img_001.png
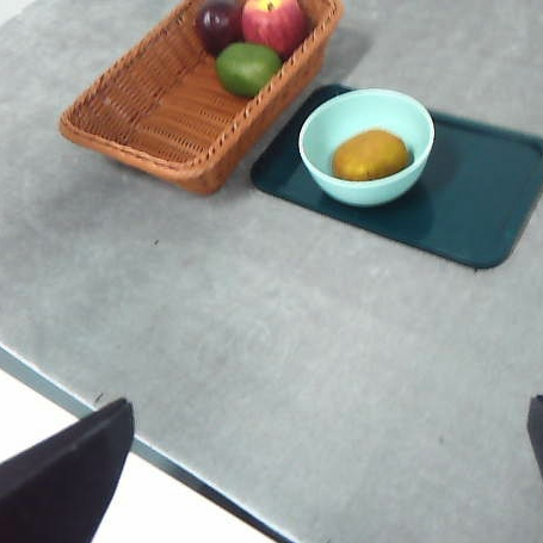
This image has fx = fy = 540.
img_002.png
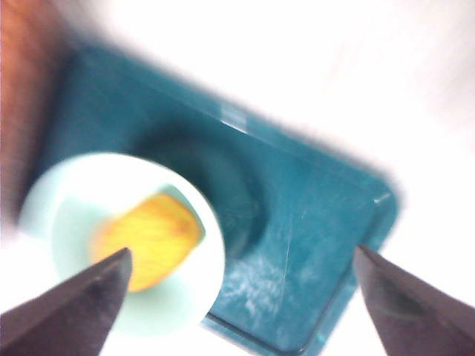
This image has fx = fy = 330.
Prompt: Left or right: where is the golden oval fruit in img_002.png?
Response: left

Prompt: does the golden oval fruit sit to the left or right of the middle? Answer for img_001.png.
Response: right

